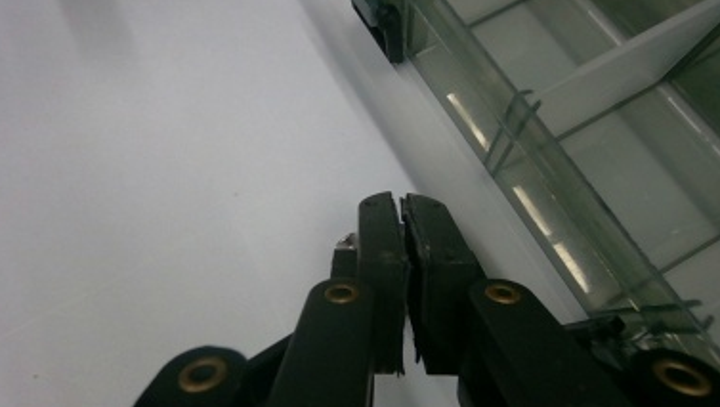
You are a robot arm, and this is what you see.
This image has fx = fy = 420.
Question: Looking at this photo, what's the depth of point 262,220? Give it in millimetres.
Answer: 128mm from the camera.

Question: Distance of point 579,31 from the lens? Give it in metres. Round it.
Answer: About 0.14m.

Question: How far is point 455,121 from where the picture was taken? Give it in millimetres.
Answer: Point 455,121 sits about 129mm away.

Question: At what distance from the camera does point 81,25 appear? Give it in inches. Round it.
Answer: 6in from the camera.

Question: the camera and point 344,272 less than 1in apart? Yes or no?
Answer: no

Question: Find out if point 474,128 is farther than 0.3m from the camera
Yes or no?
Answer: no

